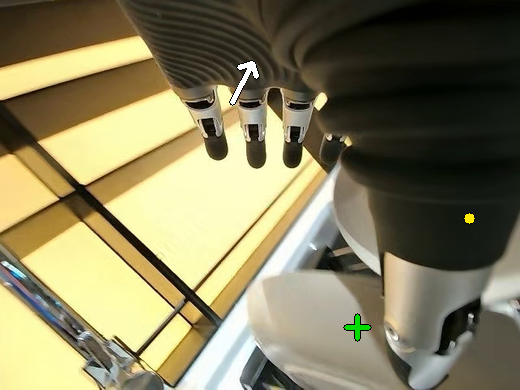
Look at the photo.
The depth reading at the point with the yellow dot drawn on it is 5.9 centimeters.
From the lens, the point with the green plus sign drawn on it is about 16.5 centimeters away.
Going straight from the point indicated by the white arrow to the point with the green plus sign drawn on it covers 16.1 centimeters.
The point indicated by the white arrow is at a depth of 7.7 centimeters.
